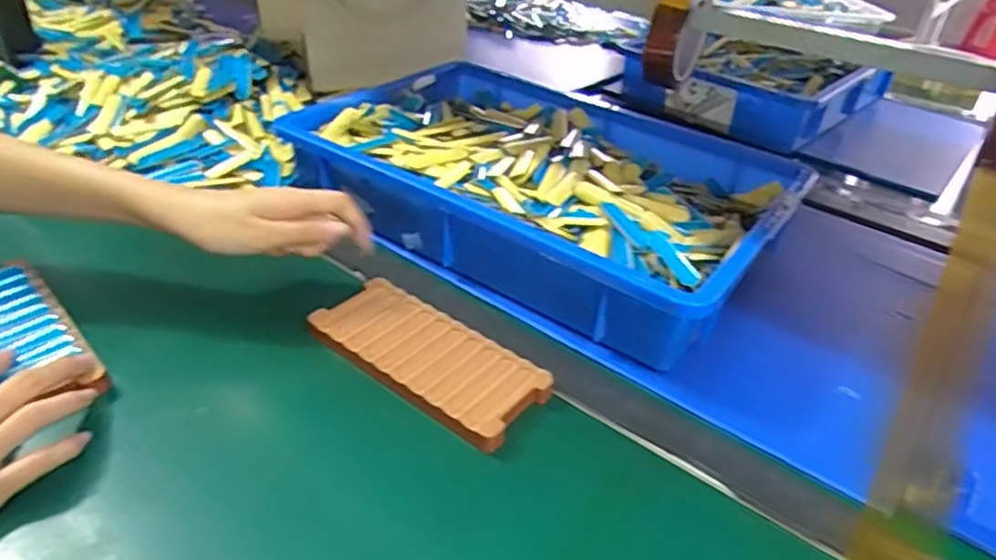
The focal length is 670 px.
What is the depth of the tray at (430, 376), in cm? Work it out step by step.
Edges: (311, 312), (503, 442)
Actual span ≈ 16.5 cm
Span in pixels = √((503 − 311)² + (442 − 312)²) = 232 px
Distance = focal length × actual span / span in pixels = 670 × 16.5 / 232 = 47.7 cm
